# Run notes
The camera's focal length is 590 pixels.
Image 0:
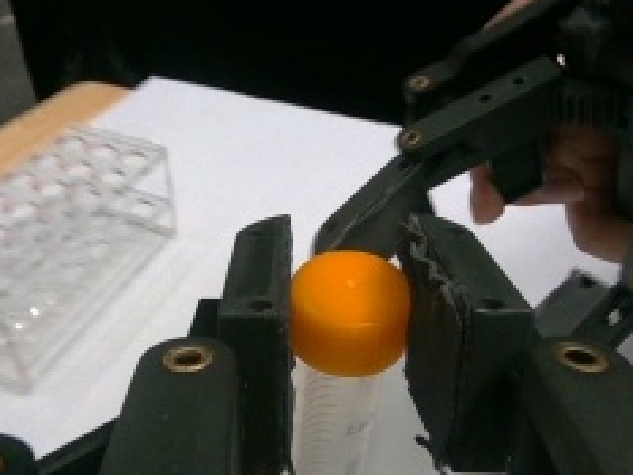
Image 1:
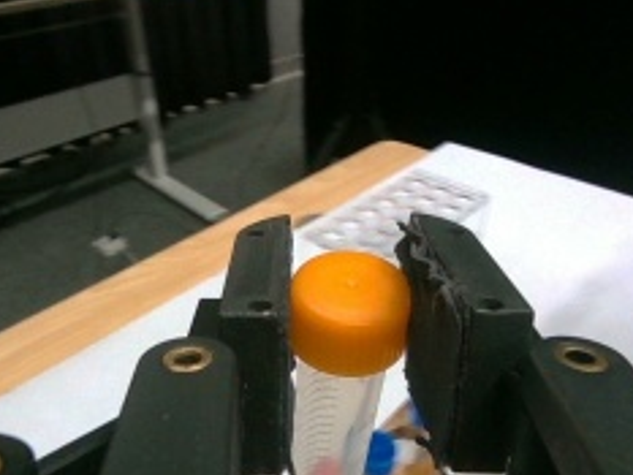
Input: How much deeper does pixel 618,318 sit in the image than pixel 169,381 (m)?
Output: 0.425 meters
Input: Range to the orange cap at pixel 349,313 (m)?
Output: 0.088 meters
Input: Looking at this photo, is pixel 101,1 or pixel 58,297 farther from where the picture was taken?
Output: pixel 101,1
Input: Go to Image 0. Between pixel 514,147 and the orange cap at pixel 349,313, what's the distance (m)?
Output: 0.119 meters
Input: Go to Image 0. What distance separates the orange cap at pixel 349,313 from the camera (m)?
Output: 0.087 meters
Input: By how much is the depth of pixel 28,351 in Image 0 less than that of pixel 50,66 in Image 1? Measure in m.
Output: 1.682 meters
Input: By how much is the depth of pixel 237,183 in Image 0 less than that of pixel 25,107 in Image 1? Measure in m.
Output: 1.193 meters
